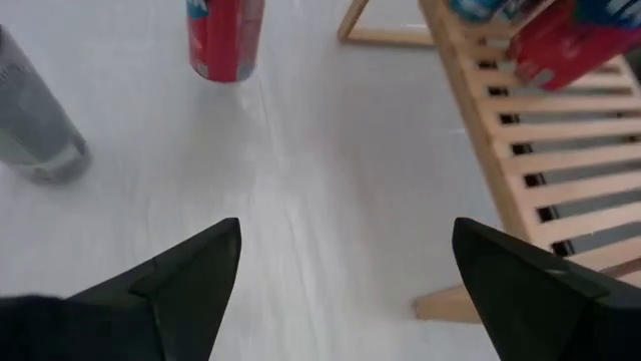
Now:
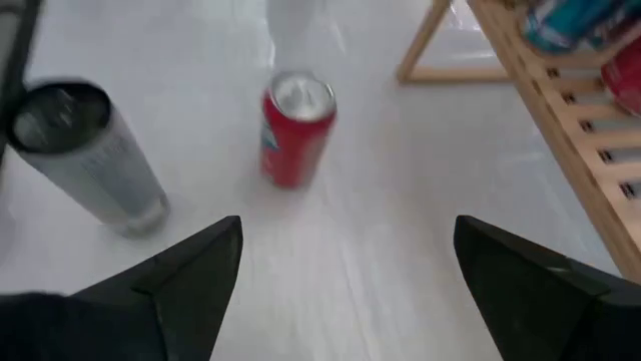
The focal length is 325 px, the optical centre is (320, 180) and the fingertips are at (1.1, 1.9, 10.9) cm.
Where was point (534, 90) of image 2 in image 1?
[452, 55]
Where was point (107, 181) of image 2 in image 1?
[4, 117]
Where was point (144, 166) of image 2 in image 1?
[49, 102]
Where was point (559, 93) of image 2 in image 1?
[473, 61]
